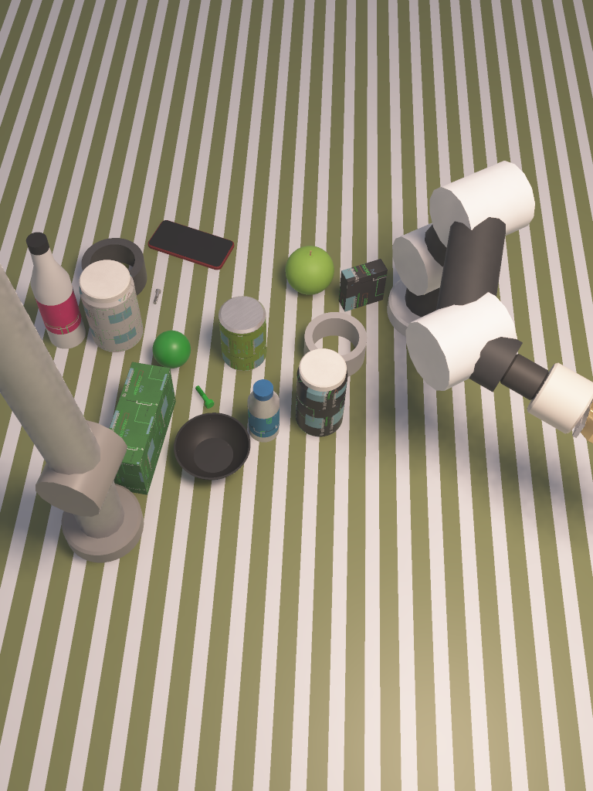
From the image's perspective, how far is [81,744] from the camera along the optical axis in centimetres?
114.5

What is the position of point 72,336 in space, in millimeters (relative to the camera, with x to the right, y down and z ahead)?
(-367, -97, 1458)

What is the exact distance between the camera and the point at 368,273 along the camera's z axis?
1473mm

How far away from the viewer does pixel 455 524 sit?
1.320 meters

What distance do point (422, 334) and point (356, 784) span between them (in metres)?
0.575

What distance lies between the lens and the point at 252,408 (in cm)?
132.2

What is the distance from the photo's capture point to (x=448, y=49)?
1924 mm

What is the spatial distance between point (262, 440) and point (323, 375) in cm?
16.9

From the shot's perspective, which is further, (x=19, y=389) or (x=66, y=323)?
(x=66, y=323)

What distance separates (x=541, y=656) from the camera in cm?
121.7

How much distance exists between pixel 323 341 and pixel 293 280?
116 millimetres

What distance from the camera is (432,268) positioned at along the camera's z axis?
1.352 m

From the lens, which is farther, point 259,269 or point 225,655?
point 259,269

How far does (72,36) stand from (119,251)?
66.1cm

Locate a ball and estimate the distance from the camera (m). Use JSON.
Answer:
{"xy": [171, 349], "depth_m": 1.414}

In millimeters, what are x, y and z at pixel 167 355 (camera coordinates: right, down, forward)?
(-204, -63, 1416)

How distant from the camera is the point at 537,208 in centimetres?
167.3

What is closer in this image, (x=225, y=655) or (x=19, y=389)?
(x=19, y=389)
